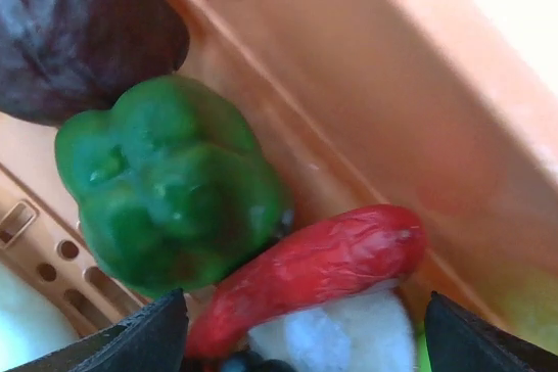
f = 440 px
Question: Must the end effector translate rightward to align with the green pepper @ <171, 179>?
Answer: No

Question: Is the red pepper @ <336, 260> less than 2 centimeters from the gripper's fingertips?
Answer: No

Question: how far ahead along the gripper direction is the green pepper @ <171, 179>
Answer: Around 7 millimeters

